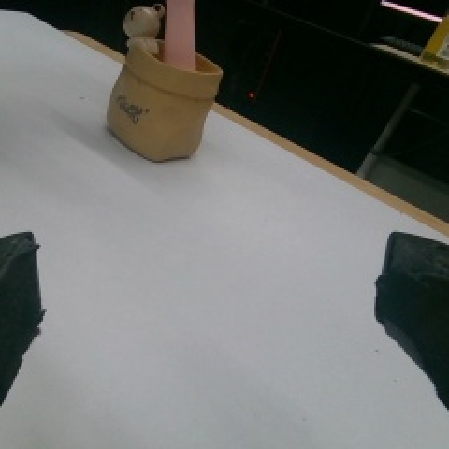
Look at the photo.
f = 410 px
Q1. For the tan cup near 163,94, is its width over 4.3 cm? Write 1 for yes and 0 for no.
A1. 1

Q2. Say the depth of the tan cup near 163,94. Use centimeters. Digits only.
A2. 29.8

